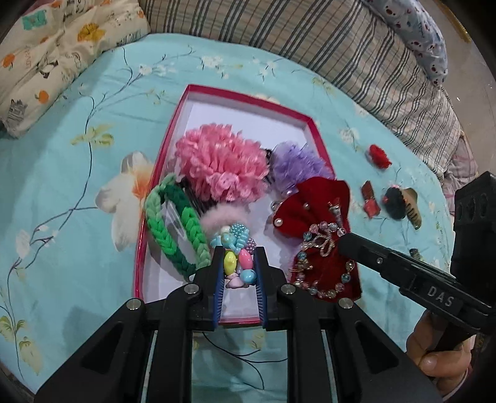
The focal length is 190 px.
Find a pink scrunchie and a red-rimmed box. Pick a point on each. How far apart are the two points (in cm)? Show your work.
Pink scrunchie: pixel (224, 167), depth ~ 16.2 cm
Red-rimmed box: pixel (267, 122), depth ~ 28.3 cm
Difference across the image ~ 11.4 cm
Depth difference = 28.3 - 16.2 = 12.1 cm
Distance = sqrt(difference across the image**2 + depth difference**2) = sqrt(11.4**2 + 12.1**2) = 16.6 cm
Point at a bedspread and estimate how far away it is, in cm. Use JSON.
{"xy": [148, 70], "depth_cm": 25.6}
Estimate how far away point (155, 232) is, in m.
0.128
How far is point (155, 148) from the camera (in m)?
0.200
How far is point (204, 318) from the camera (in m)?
0.066
